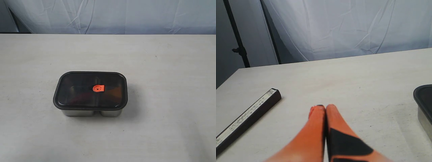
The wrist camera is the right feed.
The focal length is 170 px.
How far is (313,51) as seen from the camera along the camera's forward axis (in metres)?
0.725

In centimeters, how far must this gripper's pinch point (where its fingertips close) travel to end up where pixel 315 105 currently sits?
31.5

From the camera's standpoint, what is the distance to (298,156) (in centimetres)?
6.1

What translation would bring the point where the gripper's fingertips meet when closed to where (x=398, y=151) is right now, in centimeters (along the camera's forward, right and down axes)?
(17.1, 12.8, 10.4)

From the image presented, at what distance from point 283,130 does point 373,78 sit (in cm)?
29.6

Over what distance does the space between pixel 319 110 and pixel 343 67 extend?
0.495m

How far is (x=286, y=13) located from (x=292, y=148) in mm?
679

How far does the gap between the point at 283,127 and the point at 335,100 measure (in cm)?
14.3

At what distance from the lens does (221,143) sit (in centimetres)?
32.9

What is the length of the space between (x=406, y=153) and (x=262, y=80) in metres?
0.476

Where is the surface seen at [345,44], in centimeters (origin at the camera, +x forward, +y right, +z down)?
(69.7, 9.3, -12.2)

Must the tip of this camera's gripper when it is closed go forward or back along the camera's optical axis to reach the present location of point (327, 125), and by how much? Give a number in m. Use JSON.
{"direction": "back", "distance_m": 0.023}

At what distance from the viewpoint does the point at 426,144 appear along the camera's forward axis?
295mm

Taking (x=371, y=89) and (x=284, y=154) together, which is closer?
(x=284, y=154)

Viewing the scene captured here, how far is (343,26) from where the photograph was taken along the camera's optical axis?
66.2cm

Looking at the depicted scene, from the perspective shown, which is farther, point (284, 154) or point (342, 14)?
point (342, 14)

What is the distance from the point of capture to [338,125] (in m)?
0.086

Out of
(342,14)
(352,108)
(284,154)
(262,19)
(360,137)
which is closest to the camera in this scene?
(284,154)

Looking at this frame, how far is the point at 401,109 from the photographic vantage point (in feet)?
1.237

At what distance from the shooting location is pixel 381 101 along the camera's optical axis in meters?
0.407

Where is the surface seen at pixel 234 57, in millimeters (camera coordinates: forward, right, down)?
(963, -514, -89)

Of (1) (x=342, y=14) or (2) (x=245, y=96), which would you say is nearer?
(2) (x=245, y=96)

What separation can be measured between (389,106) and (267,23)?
2.747 ft

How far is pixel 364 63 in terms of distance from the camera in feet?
1.973

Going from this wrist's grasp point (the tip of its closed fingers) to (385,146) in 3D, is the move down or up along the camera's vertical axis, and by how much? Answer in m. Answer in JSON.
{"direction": "down", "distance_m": 0.100}

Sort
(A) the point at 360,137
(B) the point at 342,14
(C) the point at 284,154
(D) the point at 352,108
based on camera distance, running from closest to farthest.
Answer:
(C) the point at 284,154 < (A) the point at 360,137 < (D) the point at 352,108 < (B) the point at 342,14

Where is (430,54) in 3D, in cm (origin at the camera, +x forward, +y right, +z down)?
(59.5, 37.8, -6.7)
